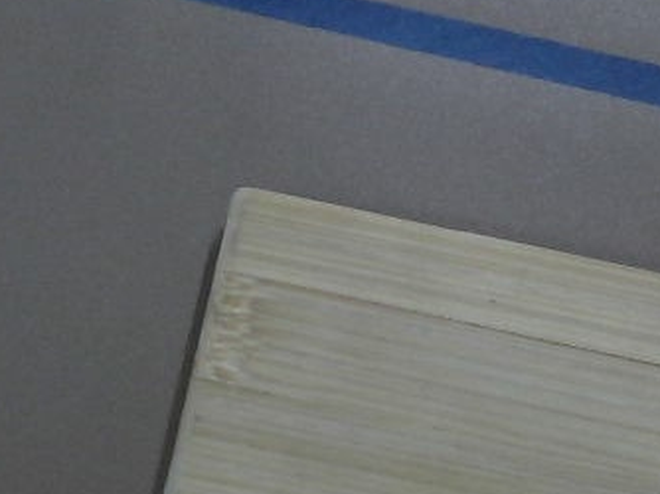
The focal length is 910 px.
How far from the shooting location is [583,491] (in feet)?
0.61

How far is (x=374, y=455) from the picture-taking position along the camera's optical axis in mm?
186

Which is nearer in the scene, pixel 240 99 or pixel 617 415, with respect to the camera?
pixel 617 415

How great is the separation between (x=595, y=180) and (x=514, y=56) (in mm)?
36

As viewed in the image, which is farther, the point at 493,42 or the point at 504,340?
the point at 493,42

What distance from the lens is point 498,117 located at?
21.8 cm

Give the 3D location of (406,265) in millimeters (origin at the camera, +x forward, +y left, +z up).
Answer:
(194, -16, -4)

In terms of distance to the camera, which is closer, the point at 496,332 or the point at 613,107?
the point at 496,332

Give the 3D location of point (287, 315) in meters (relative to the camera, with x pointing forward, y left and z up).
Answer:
(0.190, 0.009, -0.014)

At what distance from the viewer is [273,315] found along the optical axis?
190 mm

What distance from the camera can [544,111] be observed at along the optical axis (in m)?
0.22

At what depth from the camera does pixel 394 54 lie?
0.718ft

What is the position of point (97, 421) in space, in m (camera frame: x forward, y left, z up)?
(0.199, 0.051, -0.038)

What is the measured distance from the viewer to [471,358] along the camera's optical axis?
0.19 metres

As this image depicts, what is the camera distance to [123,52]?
214 millimetres

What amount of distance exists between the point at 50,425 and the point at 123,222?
1.88 inches

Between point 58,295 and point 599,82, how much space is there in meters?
0.14

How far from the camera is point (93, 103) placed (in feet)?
0.69

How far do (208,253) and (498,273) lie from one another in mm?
65

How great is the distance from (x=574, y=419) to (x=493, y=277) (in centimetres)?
3.4

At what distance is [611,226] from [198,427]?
10.6 cm
